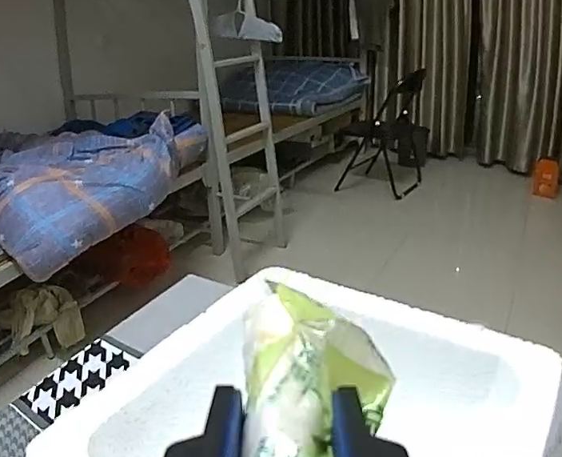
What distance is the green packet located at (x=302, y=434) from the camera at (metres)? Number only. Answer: 0.10
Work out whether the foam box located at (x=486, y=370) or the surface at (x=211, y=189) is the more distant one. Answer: surface at (x=211, y=189)
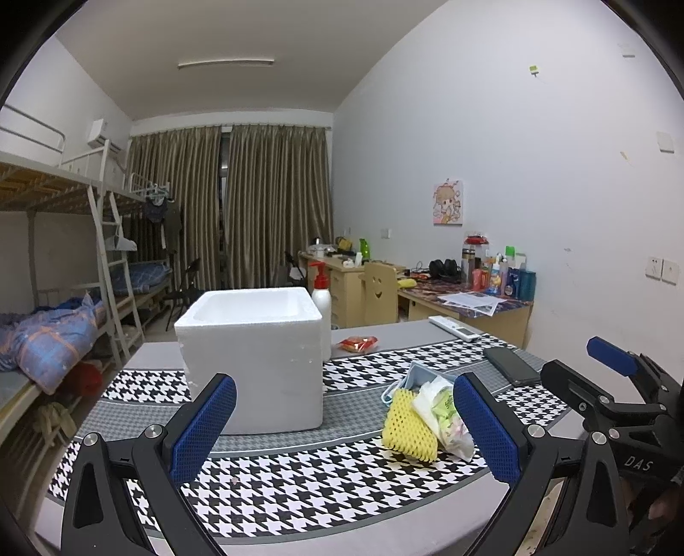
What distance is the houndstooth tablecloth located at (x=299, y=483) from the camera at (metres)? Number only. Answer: 0.23
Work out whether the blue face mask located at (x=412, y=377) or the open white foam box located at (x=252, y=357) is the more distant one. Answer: blue face mask
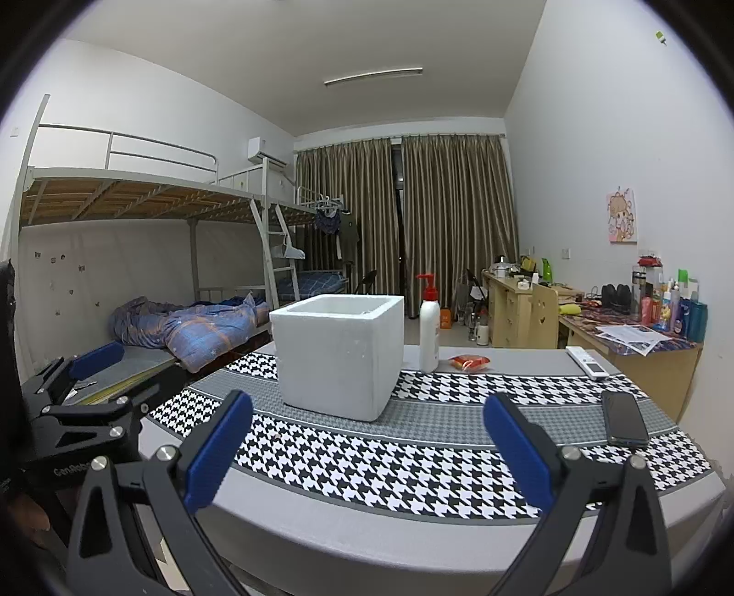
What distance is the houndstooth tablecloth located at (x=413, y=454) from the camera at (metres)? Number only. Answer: 0.31
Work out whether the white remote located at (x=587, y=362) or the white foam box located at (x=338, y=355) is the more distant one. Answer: white remote
